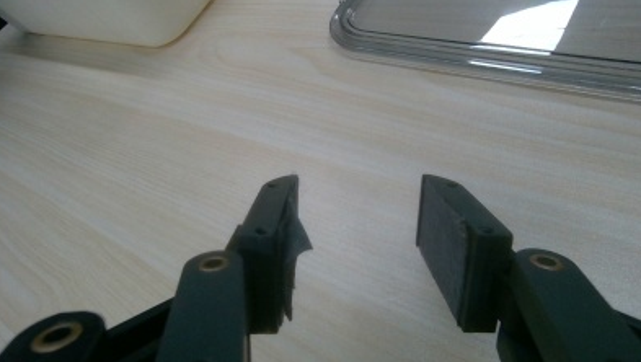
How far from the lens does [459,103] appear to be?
0.163 meters

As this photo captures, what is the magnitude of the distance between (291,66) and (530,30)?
0.129 meters

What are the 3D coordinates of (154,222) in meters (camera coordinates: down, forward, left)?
(0.022, 0.191, 0.089)

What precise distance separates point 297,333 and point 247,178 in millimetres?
82

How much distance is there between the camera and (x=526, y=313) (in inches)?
2.37

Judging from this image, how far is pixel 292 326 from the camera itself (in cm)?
13.9

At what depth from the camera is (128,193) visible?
0.690 feet

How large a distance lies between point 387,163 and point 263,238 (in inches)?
3.92

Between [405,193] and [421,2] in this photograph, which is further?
[421,2]

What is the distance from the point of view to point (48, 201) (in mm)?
232

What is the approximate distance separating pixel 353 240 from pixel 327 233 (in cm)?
1.2

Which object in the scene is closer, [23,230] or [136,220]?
[136,220]

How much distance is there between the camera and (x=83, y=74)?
0.303 m

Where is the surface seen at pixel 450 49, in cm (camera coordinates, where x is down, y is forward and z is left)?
(-6.6, 17.6, -6.6)

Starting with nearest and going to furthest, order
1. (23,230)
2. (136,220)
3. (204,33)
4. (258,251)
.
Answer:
(258,251), (136,220), (23,230), (204,33)

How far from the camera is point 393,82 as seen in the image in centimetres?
18.3

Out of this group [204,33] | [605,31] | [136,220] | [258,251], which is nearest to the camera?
[258,251]

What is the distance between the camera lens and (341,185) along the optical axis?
6.44 inches

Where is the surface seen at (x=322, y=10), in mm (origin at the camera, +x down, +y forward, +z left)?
(-113, 234, -1)

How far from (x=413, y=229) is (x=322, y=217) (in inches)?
1.59

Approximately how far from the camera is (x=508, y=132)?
0.486 feet

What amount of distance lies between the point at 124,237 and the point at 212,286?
0.518 ft

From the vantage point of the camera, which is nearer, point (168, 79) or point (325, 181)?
point (325, 181)
